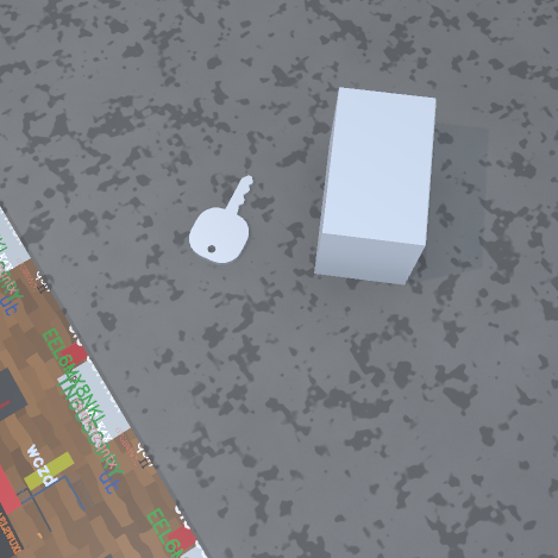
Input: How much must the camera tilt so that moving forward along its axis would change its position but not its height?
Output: 71 deg
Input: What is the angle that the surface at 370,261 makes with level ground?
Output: 90 deg
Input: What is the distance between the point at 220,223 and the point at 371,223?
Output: 8.6 cm
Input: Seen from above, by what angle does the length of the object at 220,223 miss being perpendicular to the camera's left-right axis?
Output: 21 deg
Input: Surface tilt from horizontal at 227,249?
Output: 0 deg
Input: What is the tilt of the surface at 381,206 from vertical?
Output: 90 deg
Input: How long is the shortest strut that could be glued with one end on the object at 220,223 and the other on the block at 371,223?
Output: 3.4 cm
